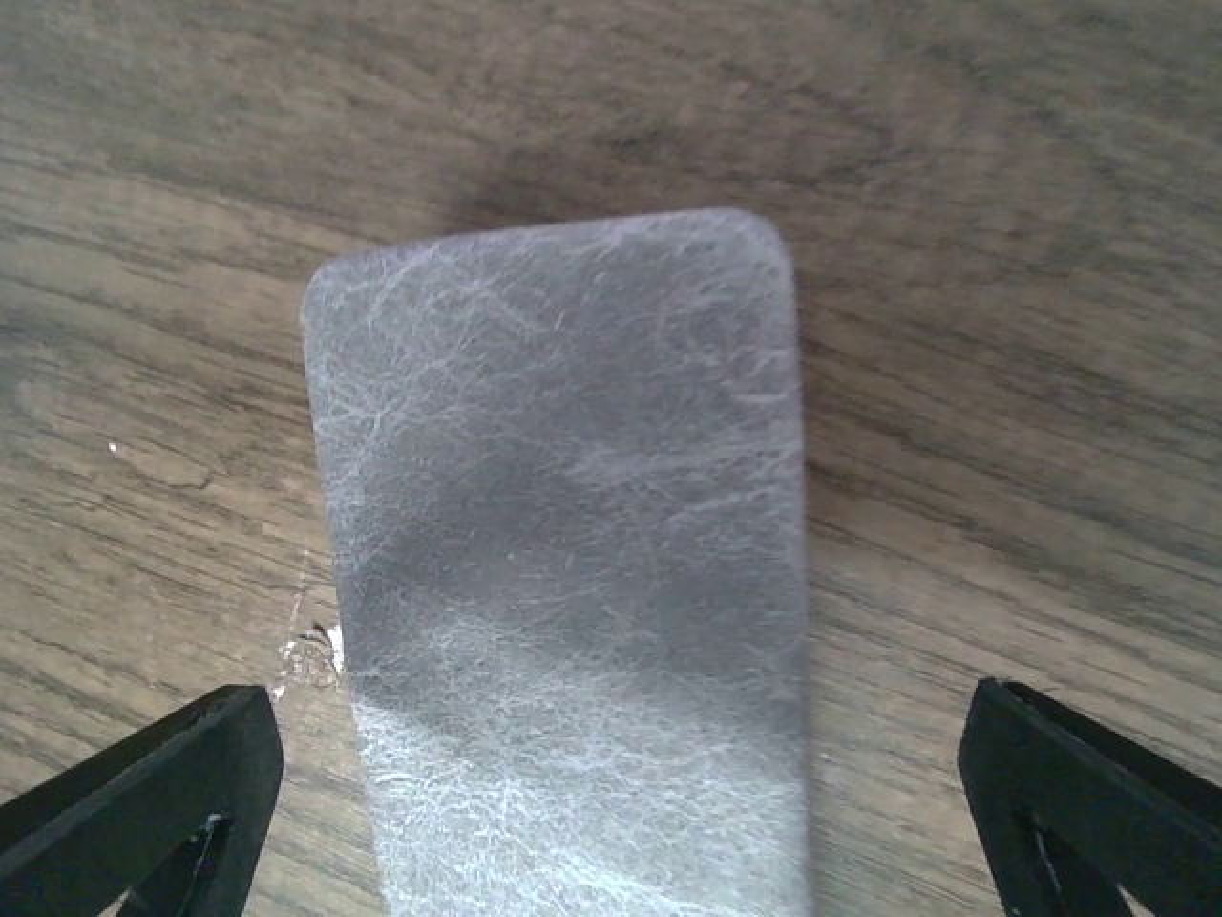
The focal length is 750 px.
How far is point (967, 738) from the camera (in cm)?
9.5
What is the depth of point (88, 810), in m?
0.063
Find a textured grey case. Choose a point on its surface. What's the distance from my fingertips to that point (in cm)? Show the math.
Where the fingertips would meet: at (619, 727), depth ≈ 9.5 cm
Textured grey case: at (558, 409), depth ≈ 9.4 cm
Ahead = object depth − fingertip depth = 9.4 − 9.5 = -0.1 cm
Right of the fingertips ≈ -0.8 cm
Down from the fingertips ≈ -4.1 cm
Distance = √(ahead² + right² + down²) = √((-0.1)² + (-0.8)² + (-4.1)²) = 4.2 cm
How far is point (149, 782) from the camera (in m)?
0.071
